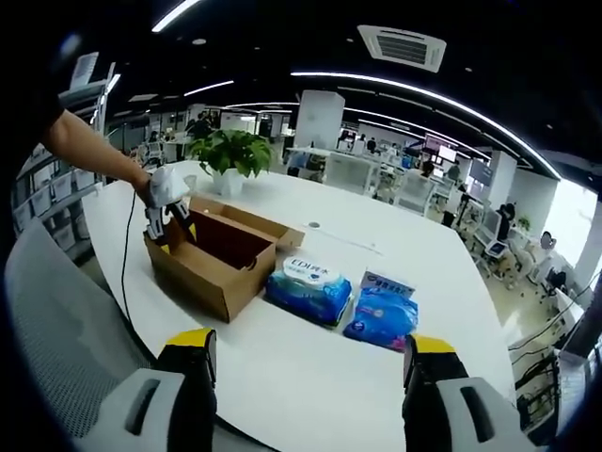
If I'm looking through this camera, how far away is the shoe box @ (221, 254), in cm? 45.6 cm.
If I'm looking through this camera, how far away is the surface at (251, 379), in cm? 22.8 cm.
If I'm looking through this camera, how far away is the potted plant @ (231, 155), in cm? 70.7 cm.
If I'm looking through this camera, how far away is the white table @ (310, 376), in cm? 24.9 cm.
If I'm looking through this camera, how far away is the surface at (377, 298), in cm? 32.7 cm.
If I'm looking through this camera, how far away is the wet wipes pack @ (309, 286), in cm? 33.0 cm.
